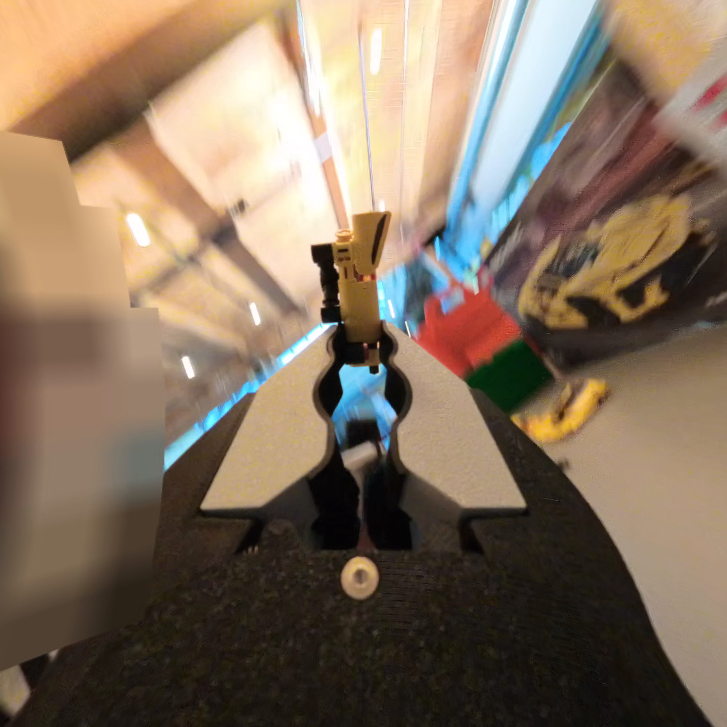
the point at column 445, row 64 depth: 133.5 in
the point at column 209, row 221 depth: 122.4 in
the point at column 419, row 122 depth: 147.7 in
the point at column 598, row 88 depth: 12.0 in
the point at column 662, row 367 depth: 13.4 in
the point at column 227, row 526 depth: 2.4 in
